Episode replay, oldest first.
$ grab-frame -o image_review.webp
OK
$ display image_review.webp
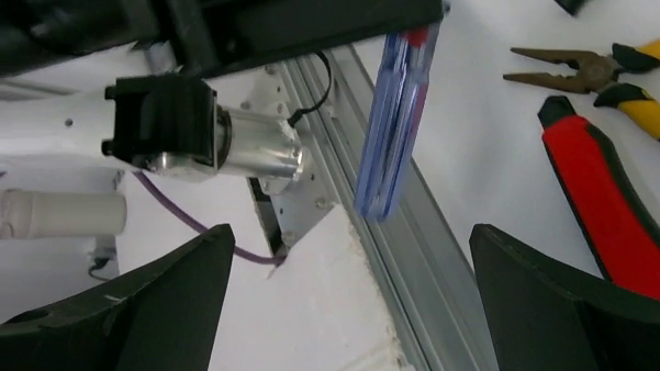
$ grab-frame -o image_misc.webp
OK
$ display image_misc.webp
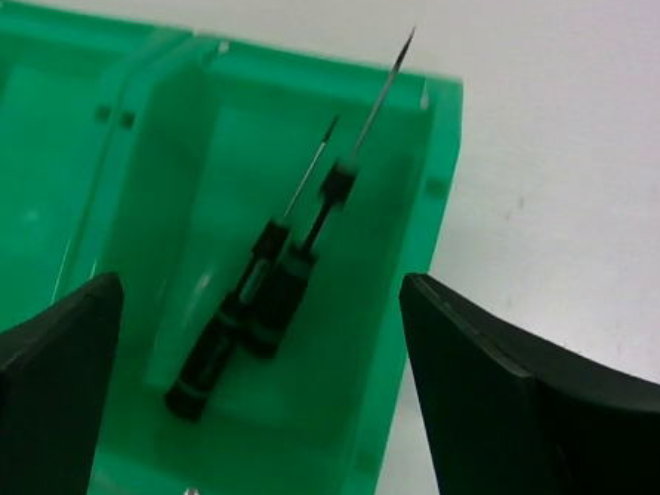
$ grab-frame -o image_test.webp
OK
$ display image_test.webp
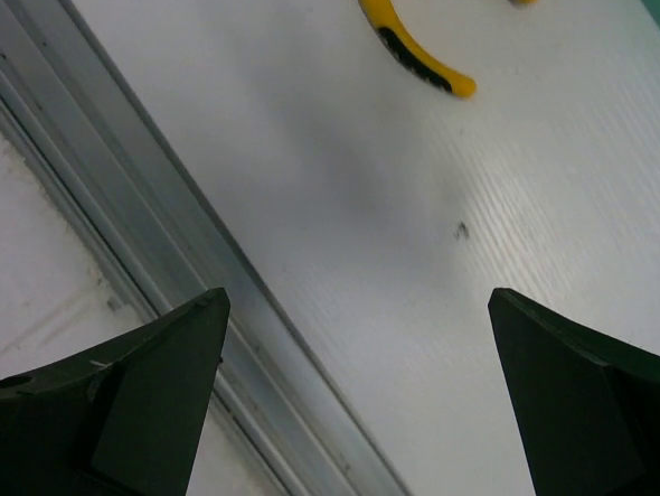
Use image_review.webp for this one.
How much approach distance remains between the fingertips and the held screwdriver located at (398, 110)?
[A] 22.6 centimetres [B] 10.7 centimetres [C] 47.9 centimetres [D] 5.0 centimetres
[D]
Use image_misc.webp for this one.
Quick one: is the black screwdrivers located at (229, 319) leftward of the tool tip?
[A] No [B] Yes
[B]
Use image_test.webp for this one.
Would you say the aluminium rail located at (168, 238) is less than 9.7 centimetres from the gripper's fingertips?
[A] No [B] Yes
[A]
